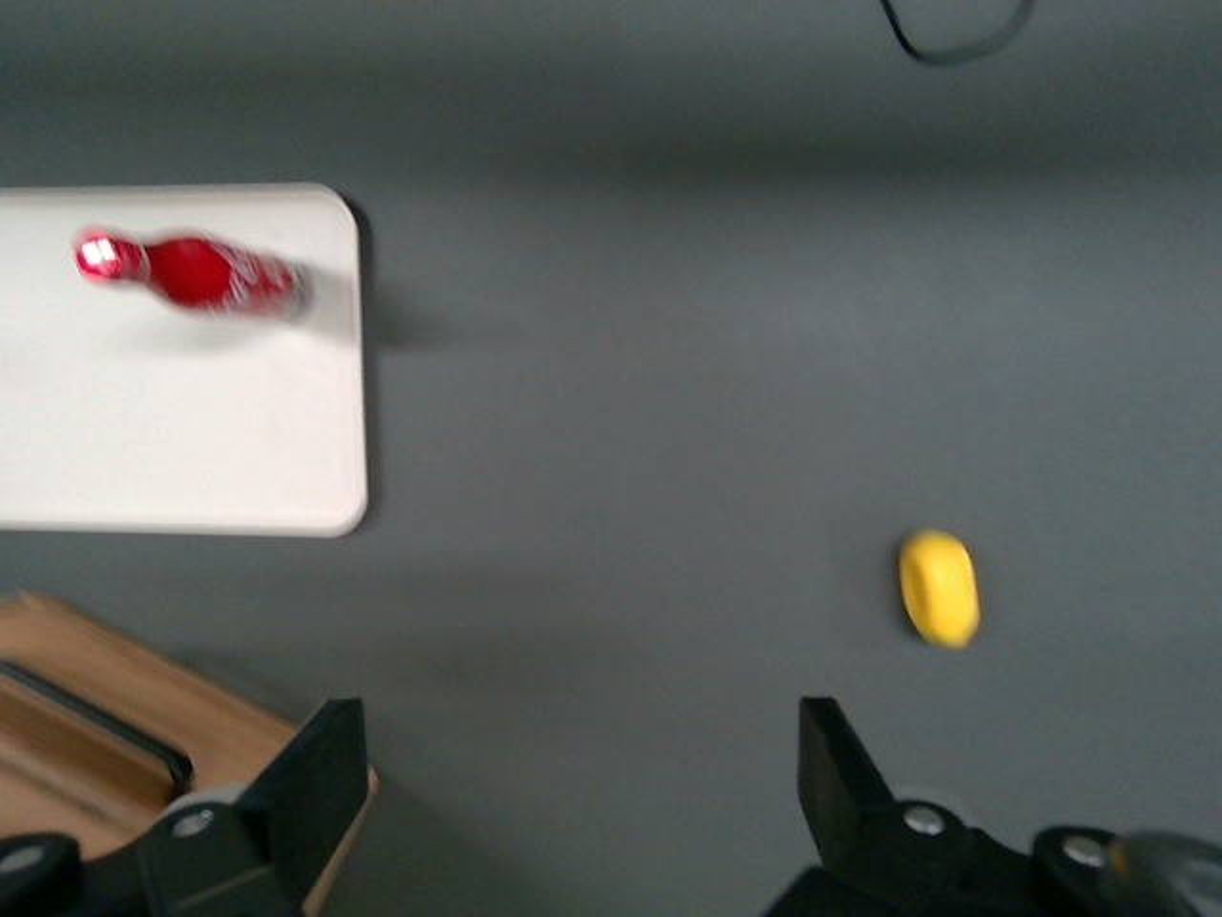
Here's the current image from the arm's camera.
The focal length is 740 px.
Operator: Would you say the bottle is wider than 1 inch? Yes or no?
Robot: yes
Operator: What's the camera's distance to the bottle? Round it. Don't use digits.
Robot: eighteen inches
